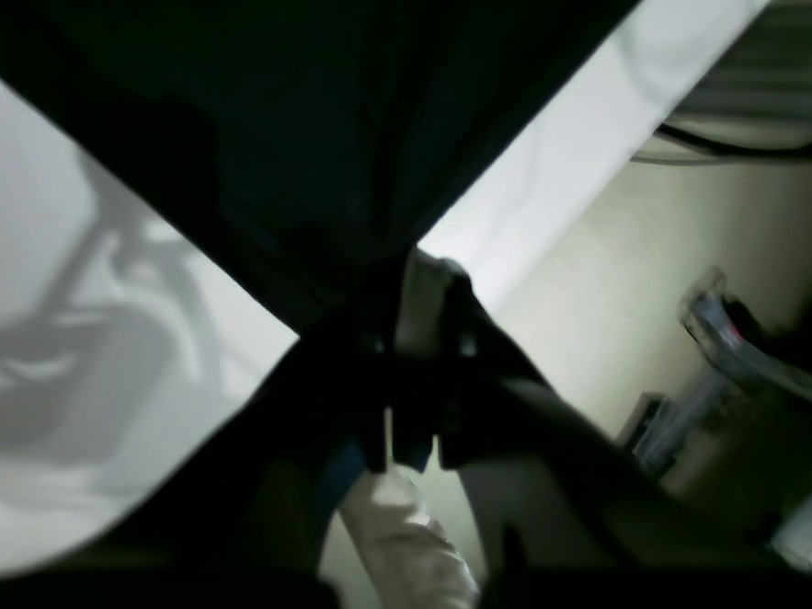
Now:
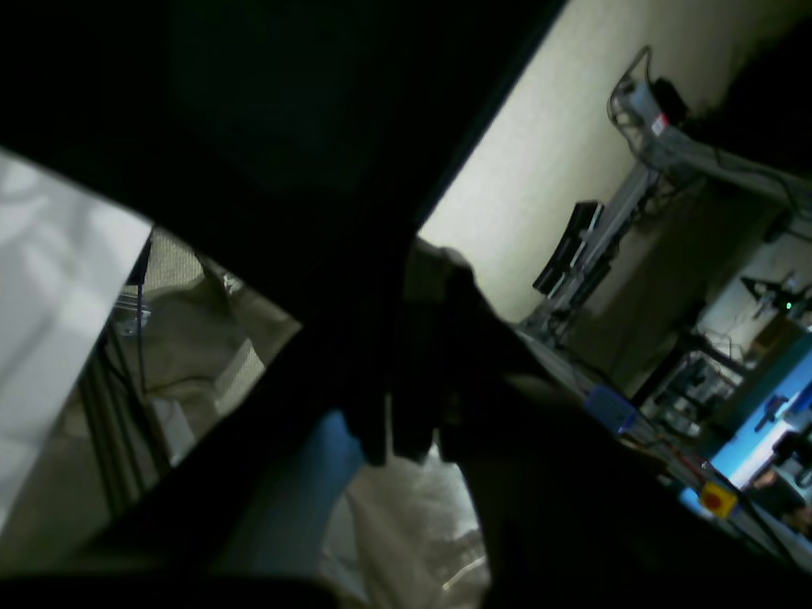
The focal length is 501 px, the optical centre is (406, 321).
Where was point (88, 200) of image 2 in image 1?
hidden
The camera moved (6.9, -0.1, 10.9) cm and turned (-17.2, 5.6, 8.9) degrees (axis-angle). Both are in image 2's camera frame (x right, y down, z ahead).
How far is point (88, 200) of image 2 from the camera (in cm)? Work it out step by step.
In image 1: hidden, so can't triangulate
Estimated depth: about 18.3 cm
